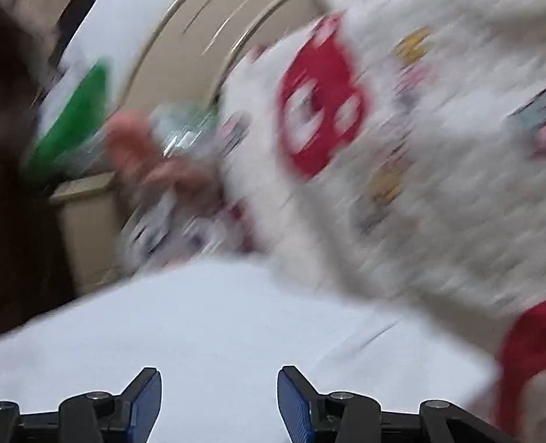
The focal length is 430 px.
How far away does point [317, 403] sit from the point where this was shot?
approx. 0.099 m
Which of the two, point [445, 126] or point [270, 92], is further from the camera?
point [270, 92]
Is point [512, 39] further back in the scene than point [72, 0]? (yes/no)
no
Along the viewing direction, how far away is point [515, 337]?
approx. 0.306 m
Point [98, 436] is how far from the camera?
approx. 0.070 m
